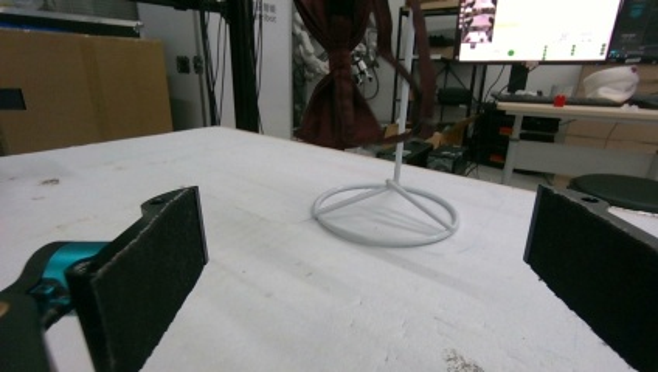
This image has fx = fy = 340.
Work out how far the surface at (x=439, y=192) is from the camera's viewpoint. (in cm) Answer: The surface at (x=439, y=192) appears at a camera distance of 37.7 cm.
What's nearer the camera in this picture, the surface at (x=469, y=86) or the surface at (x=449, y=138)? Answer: In the comparison between the surface at (x=469, y=86) and the surface at (x=449, y=138), the closer to the camera is the surface at (x=449, y=138).
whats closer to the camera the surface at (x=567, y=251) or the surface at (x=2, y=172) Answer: Looking at the surface at (x=567, y=251) and the surface at (x=2, y=172), what sits nearer the lens is the surface at (x=567, y=251).
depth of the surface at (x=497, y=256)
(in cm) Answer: The camera depth at the surface at (x=497, y=256) is 25.4 cm.
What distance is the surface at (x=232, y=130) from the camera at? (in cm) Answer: From the lens, the surface at (x=232, y=130) is about 68.9 cm away.
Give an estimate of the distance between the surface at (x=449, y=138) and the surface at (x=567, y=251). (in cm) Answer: The segment joining the surface at (x=449, y=138) and the surface at (x=567, y=251) has a length of 272.3 cm.
